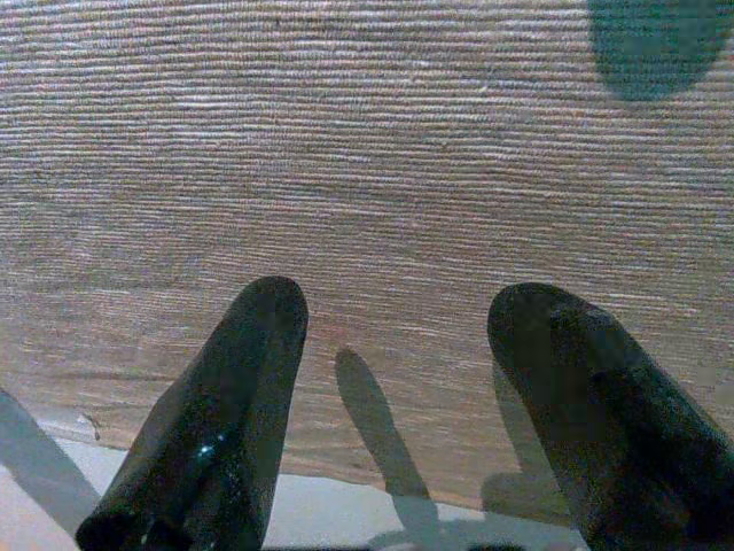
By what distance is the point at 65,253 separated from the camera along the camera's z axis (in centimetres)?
13.2

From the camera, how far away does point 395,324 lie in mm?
129

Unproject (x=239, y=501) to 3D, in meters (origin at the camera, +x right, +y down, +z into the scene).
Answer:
(-0.017, 0.031, 0.062)

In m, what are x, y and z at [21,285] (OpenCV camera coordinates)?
(-0.112, 0.005, 0.149)

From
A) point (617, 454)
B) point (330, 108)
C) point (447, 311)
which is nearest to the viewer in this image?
point (617, 454)

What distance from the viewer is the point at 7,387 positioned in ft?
0.68

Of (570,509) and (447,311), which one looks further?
(447,311)

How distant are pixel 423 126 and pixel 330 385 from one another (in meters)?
0.09

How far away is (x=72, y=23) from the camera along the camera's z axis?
0.304 ft

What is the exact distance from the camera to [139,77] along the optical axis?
9.7 centimetres

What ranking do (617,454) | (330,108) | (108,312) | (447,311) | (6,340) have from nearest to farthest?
(617,454) → (330,108) → (447,311) → (108,312) → (6,340)

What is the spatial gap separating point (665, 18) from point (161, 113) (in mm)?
97

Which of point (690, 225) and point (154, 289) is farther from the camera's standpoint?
point (154, 289)

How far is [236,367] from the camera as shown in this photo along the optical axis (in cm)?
6.8

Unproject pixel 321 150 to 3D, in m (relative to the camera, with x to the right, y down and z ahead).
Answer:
(-0.010, -0.025, 0.100)

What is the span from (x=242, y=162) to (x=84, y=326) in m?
0.10

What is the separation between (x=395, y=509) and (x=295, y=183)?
0.16 meters

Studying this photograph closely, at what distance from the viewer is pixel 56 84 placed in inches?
3.99

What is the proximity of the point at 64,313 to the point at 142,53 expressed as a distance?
0.333 ft

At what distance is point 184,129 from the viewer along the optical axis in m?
0.10

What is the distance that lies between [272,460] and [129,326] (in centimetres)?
10.0

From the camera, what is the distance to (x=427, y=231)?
108 millimetres
